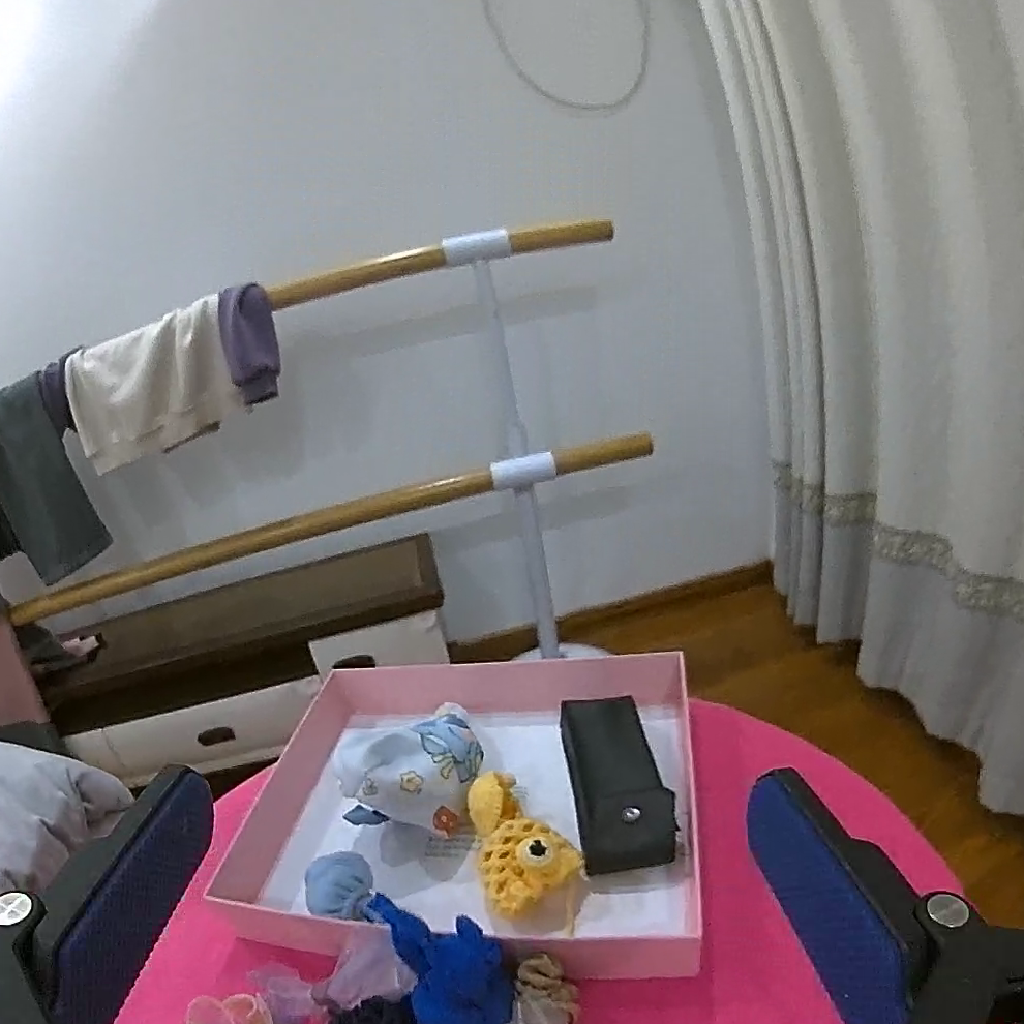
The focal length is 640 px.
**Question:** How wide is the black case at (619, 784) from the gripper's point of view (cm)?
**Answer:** Roughly 5.8 cm

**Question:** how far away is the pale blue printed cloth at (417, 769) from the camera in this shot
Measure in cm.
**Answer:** Roughly 39.8 cm

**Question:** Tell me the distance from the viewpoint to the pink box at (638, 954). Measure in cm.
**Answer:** Roughly 28.2 cm

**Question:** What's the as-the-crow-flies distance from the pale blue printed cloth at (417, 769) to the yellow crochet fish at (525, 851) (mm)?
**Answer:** Roughly 92 mm

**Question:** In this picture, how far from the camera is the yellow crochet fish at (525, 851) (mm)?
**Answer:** Roughly 346 mm

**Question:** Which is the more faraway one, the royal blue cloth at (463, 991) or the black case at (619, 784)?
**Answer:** The black case

